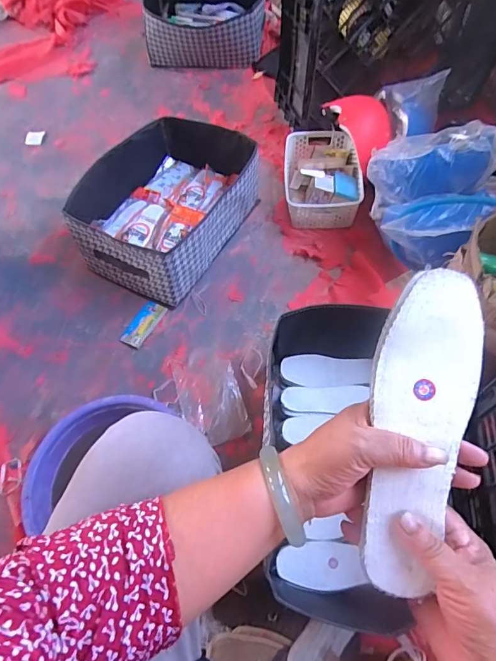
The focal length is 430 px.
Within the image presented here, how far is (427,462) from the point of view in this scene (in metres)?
0.29

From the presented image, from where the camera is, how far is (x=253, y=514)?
11.91 inches

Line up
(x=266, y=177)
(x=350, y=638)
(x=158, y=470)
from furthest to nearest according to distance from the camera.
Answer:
(x=266, y=177) > (x=350, y=638) > (x=158, y=470)

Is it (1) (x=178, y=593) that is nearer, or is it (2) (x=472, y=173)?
(1) (x=178, y=593)

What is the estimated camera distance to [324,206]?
1102 mm

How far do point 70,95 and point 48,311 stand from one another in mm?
920

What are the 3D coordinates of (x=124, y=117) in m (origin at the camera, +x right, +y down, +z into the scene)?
(-0.421, -0.728, 1.455)

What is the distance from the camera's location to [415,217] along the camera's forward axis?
2.992 feet

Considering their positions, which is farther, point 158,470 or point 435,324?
point 158,470

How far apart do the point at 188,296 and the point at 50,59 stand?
4.167 ft

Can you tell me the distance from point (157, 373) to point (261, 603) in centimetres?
47.8

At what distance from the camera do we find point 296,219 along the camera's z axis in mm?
1123

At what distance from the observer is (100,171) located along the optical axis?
40.57 inches

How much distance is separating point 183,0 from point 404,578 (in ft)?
6.64

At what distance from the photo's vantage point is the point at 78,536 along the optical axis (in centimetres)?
29.9

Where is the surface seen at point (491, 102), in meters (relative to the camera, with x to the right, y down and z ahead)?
(0.784, -0.734, 1.382)

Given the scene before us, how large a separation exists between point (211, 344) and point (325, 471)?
0.68 m

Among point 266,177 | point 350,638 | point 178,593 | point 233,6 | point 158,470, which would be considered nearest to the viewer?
point 178,593

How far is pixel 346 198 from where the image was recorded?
109.0cm

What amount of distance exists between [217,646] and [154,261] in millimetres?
692

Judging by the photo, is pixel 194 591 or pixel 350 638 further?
pixel 350 638

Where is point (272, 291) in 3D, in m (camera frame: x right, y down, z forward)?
(0.060, -0.094, 1.037)

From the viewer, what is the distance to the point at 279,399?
0.87m
